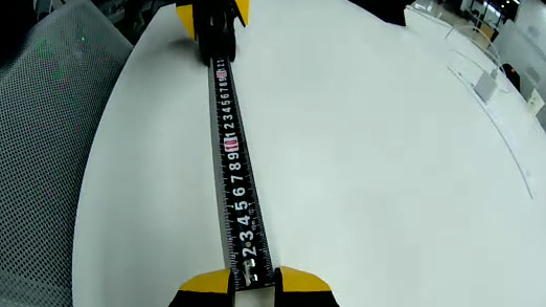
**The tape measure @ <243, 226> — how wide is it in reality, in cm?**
About 2.6 centimeters across.

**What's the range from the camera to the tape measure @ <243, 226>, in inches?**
The tape measure @ <243, 226> sits about 5.2 inches away.

